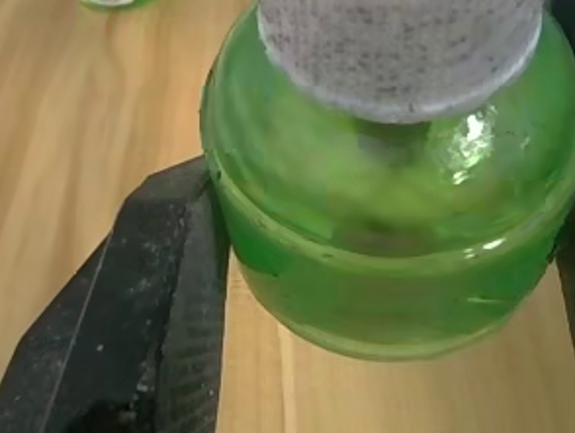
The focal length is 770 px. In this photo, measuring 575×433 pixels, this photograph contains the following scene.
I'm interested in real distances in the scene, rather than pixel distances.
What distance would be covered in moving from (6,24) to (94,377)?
31.7 cm

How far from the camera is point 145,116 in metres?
0.31

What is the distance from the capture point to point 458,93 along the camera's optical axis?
0.208ft

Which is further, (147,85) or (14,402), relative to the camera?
(147,85)

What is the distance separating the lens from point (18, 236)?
275 mm

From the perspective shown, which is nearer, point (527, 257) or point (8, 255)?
point (527, 257)

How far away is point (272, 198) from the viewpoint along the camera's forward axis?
76 mm

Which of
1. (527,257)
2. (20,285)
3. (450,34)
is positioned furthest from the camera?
(20,285)

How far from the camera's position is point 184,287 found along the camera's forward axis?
0.237 feet

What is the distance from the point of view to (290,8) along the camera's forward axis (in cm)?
6.1

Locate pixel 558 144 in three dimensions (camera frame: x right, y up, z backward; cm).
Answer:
(2.7, 0.7, -7.5)

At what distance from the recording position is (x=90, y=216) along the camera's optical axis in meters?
0.28

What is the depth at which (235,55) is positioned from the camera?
0.08 m

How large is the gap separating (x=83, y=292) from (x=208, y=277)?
0.01 m

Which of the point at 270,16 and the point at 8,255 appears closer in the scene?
the point at 270,16

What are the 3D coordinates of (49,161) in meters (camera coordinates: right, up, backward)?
(-0.089, 0.021, -0.295)

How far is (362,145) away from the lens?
0.228 feet

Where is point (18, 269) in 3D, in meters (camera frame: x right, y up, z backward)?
(-0.090, -0.017, -0.268)

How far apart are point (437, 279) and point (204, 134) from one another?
3.0cm

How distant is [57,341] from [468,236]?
38 millimetres

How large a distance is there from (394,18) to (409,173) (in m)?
0.02

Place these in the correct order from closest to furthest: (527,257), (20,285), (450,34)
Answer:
(450,34) → (527,257) → (20,285)
